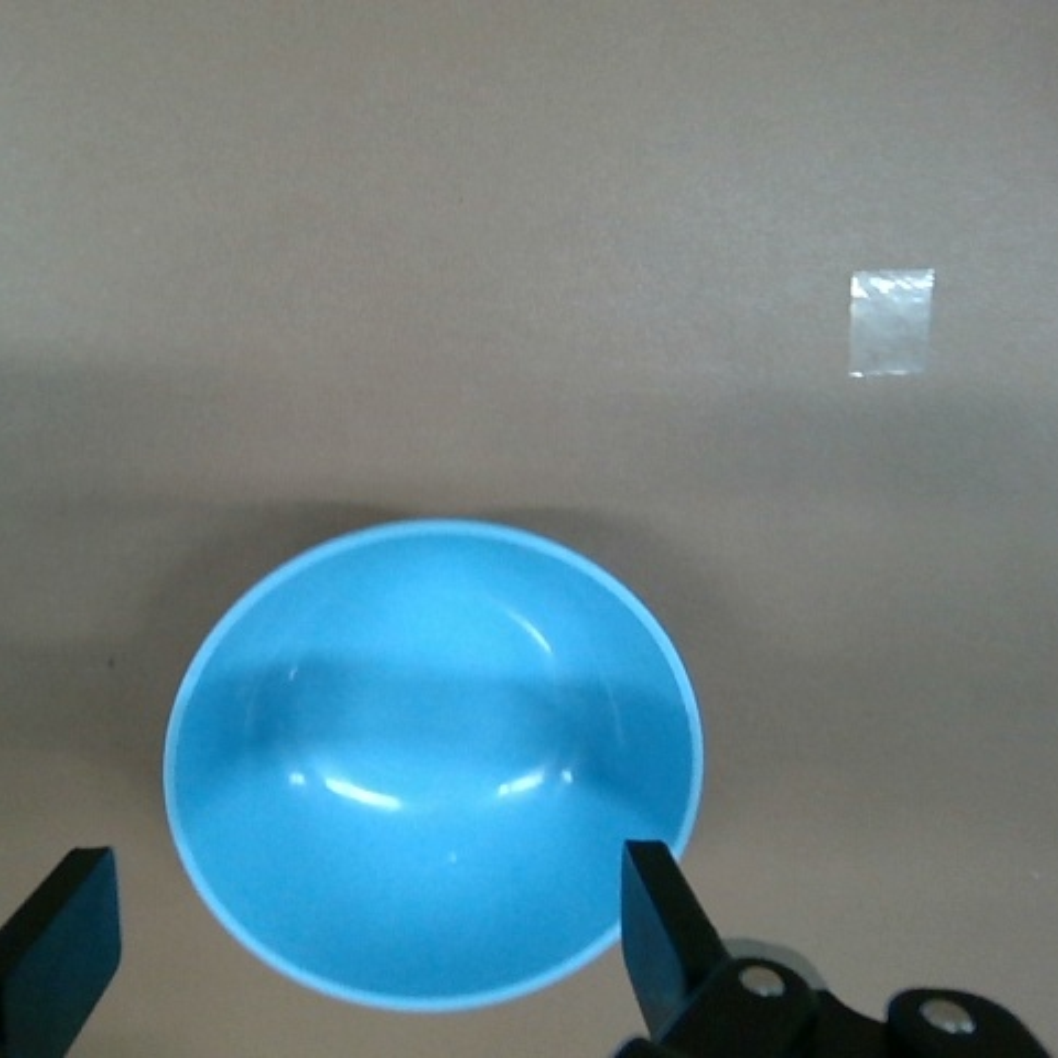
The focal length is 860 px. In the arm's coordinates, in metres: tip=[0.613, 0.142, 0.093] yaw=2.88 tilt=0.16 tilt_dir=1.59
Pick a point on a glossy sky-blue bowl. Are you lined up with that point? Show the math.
Glossy sky-blue bowl: pixel (433, 721)
Going straight down, the gripper lands at: (378, 670)
Error right in the image ≈ 0.016 m
Error up in the image ≈ -0.017 m
Image right, in the arm's axes = (cos(yaw), sin(yaw)) = (cos(2.88), sin(2.88)) = (-0.966, 0.259)
Image up, in the arm's axes = (-sin(yaw), cos(yaw)) = (-0.259, -0.966)
Move = error right * image right + error up * image up = 0.016 * (-0.966, 0.259) + (-0.017) * (-0.259, -0.966) = (-0.011, 0.021) m
Target = tip + move = (0.613, 0.142) + (-0.011, 0.021) = (0.602, 0.163) m
Distance to move = sqrt((-0.011)^2 + 0.021^2) = 0.024 m
Lined up (within 0.02 m)? 0.024 >= 0.02, so no
